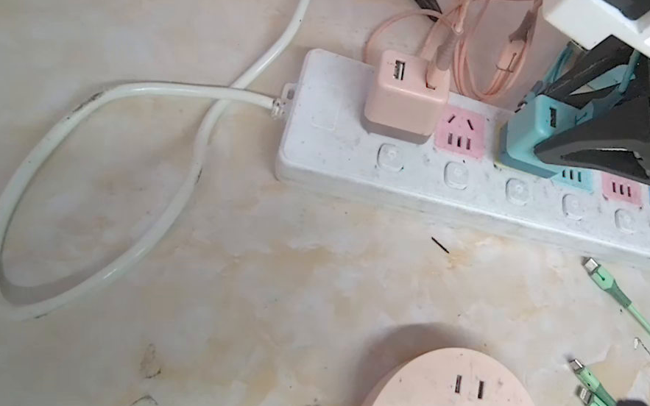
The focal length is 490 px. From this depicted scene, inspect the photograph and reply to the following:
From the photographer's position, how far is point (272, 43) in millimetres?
343

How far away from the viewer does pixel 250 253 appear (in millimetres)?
292

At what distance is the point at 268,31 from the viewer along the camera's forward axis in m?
0.346

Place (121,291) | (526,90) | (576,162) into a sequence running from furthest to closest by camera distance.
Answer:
(526,90) > (121,291) > (576,162)

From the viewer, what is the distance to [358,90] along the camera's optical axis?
305 mm

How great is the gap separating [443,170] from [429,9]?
14.8cm

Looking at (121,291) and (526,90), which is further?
(526,90)

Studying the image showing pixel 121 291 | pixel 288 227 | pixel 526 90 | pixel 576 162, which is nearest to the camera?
pixel 576 162

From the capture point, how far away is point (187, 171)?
0.994ft

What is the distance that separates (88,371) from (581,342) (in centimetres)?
26.6

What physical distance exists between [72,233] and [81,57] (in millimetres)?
97

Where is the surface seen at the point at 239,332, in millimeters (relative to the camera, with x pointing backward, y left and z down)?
(-277, 38, 60)

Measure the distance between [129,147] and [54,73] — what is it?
0.183 ft

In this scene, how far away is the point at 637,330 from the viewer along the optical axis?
0.305 m

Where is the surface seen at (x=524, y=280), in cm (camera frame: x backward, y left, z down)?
(-30.7, -13.1, 4.8)

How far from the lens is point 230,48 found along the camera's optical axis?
337 mm

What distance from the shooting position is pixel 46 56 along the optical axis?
1.038 ft

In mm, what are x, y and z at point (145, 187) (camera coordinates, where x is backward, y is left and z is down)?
(-297, 88, -10)

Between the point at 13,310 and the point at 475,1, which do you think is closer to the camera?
the point at 13,310

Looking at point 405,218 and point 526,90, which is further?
point 526,90

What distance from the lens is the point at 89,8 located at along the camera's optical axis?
331 millimetres

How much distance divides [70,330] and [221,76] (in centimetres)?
14.8

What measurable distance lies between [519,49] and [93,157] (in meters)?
0.248
